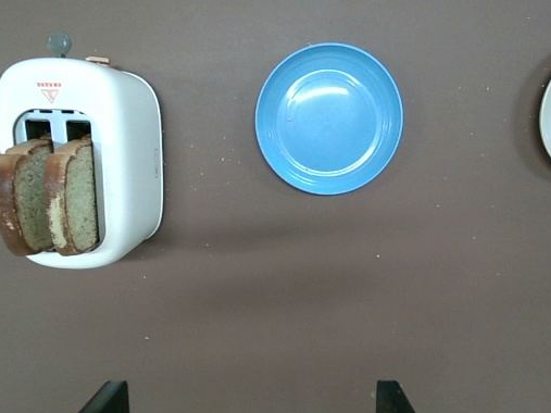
<question>Would a small rightward shift of the gripper, as seen by the wrist camera, take it away from or toward the white rounded two-slot toaster?</question>
<answer>Away from</answer>
<question>With x increasing rightward, is the step dx from the image centre to the white rounded two-slot toaster positive?</question>
<answer>No</answer>
